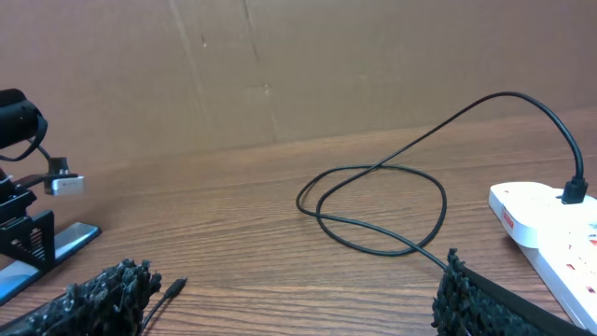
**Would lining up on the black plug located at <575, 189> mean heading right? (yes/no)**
Yes

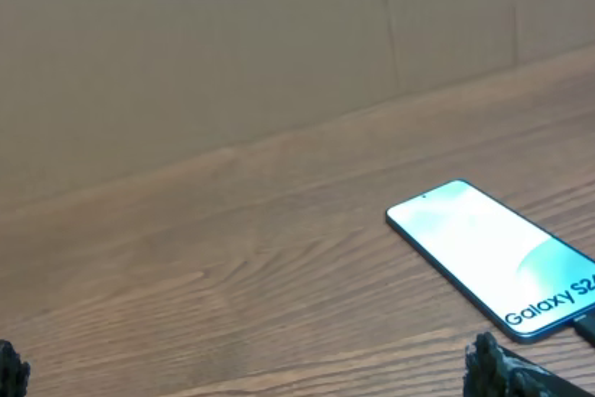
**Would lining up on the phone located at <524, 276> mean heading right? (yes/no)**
Yes

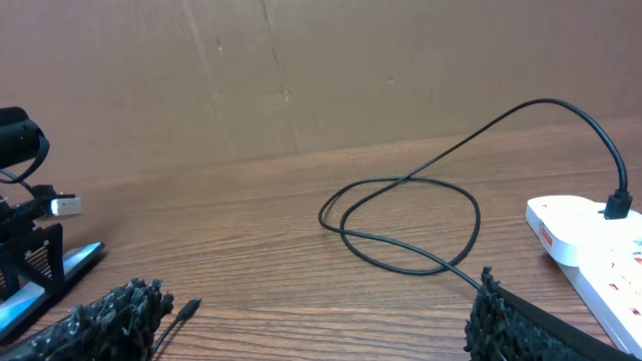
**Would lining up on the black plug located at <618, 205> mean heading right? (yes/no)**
Yes

